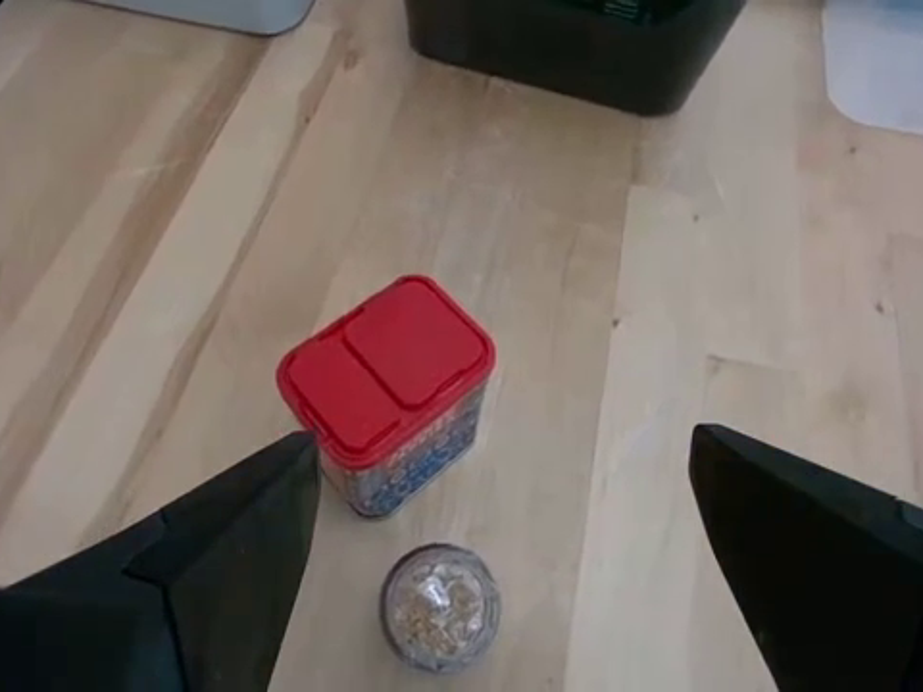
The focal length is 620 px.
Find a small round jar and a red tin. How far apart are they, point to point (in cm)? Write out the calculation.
Small round jar: at (441, 606), depth ≈ 19.1 cm
Red tin: at (389, 393), depth ≈ 19.8 cm
Offset across the image ≈ 6.7 cm
Depth offset = 19.8 - 19.1 = 0.7 cm
Total distance = √(offset across the image² + depth offset²) = √(6.7² + 0.7²) = 6.7 cm
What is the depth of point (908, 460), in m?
0.277
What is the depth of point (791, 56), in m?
0.401
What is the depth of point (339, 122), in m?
0.361
